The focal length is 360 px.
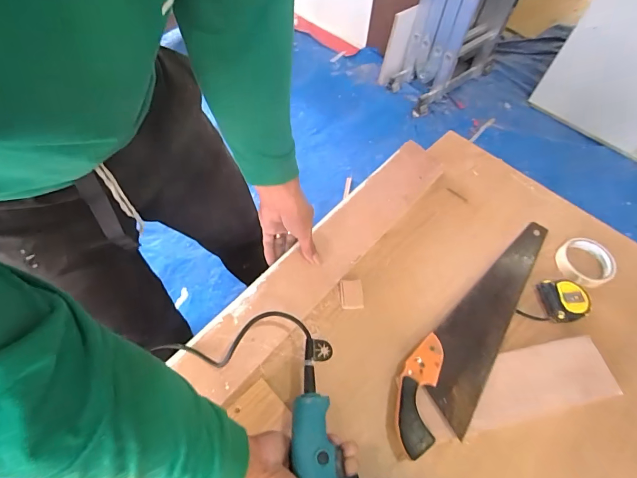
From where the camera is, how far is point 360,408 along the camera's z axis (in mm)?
530

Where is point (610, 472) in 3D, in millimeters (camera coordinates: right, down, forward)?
(400, 320, 485)

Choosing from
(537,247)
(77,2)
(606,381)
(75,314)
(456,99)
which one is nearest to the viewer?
(77,2)

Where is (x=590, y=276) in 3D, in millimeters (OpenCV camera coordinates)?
(496, 69, 646)

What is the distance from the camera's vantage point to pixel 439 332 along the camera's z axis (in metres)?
0.577

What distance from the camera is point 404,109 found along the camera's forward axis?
5.889ft

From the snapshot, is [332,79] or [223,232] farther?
[332,79]

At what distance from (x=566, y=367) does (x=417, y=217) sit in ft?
1.119

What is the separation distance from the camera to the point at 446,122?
1766 mm

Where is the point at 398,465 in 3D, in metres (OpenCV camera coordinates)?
(0.111, 0.311, 0.493)

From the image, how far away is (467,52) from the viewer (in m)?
1.861

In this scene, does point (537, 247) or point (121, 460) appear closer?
point (121, 460)

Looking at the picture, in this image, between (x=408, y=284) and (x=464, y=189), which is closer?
(x=408, y=284)

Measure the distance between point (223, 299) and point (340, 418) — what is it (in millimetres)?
823

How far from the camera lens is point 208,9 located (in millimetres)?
326

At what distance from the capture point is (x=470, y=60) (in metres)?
1.869

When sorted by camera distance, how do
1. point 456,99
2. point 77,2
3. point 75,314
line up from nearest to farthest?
point 77,2 → point 75,314 → point 456,99

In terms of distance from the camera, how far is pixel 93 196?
0.467m

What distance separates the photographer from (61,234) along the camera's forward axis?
1.557 feet

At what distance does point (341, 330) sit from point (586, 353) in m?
0.384

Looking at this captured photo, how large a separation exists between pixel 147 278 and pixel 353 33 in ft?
5.798

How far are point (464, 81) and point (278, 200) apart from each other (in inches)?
68.65

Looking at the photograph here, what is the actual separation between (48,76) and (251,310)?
16.03 inches
